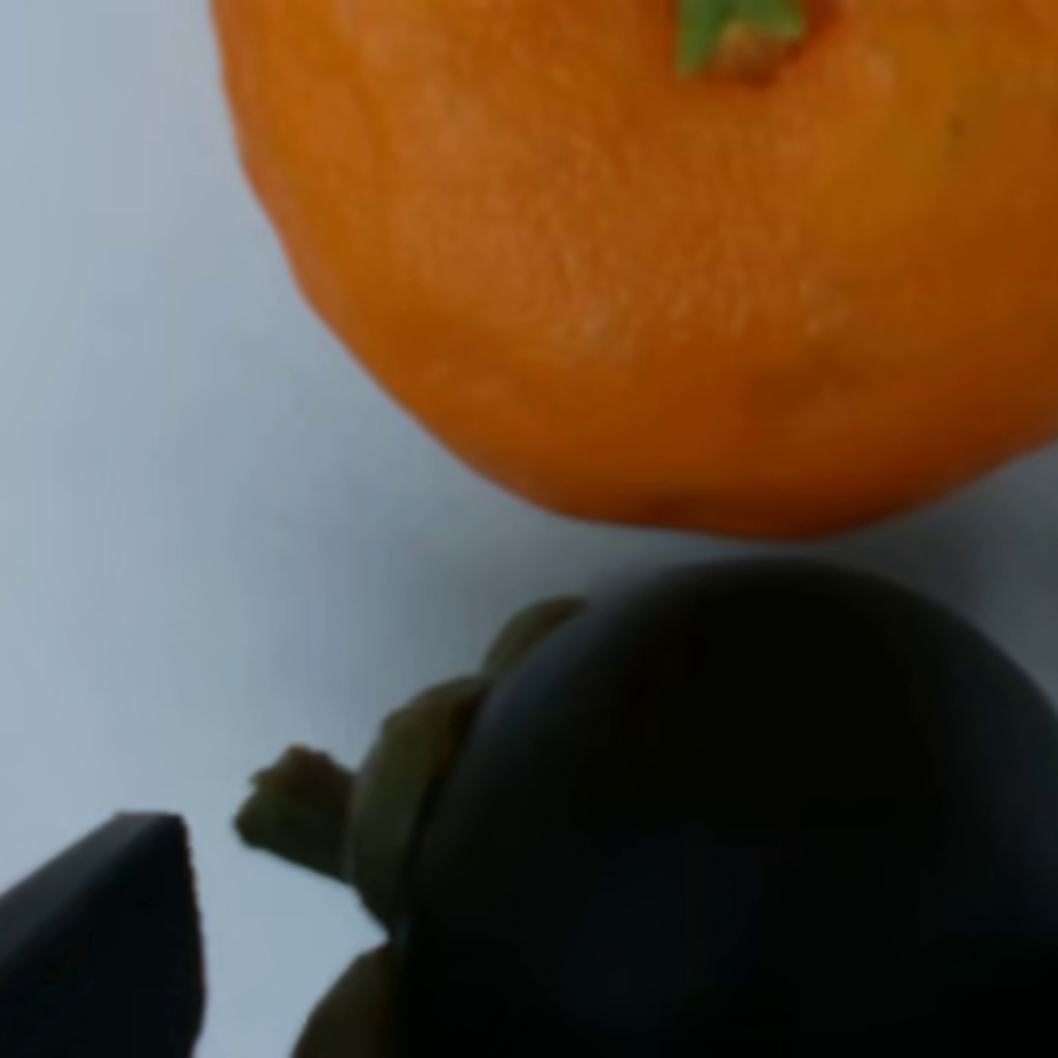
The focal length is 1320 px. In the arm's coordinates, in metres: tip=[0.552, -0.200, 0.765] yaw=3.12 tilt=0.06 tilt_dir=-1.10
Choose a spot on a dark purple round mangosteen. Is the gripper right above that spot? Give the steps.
Dark purple round mangosteen: at (759, 814)
Where the gripper would land: (703, 719)
Error right in the image ≈ 0.004 m
Error up in the image ≈ 0.019 m, after correcting for the viewing angle (in raw pixels, the point is below the landing spot)
Image right, in the arm's axes = (cos(yaw), sin(yaw)) = (cos(3.12), sin(3.12)) = (-1.000, 0.022)
Image up, in the arm's axes = (-sin(yaw), cos(yaw)) = (-0.022, -1.000)
Move = error right × image right + error up × image up = 0.004 × (-1.000, 0.022) + 0.019 × (-0.022, -1.000) = (-0.004, -0.019) m
New position = tip + move = (0.552, -0.200) + (-0.004, -0.019) = (0.548, -0.219) m
Distance to move = √((-0.004)² + (-0.019)²) = 0.019 m
Lined up (within 0.02 m)? 0.019 < 0.02, so yes
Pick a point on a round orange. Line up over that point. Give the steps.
Round orange: at (728, 243)
Where the gripper would land: (703, 719)
Error right in the image ≈ 0.001 m
Error up in the image ≈ 0.058 m
Image right, in the arm's axes = (cos(yaw), sin(yaw)) = (cos(3.12), sin(3.12)) = (-1.000, 0.022)
Image up, in the arm's axes = (-sin(yaw), cos(yaw)) = (-0.022, -1.000)
Move = error right × image right + error up × image up = 0.001 × (-1.000, 0.022) + 0.058 × (-0.022, -1.000) = (-0.002, -0.058) m
New position = tip + move = (0.552, -0.200) + (-0.002, -0.058) = (0.550, -0.258) m
Distance to move = √((-0.002)² + (-0.058)²) = 0.058 m
Already lined up (within 0.02 m)? 0.058 ≥ 0.02, so no
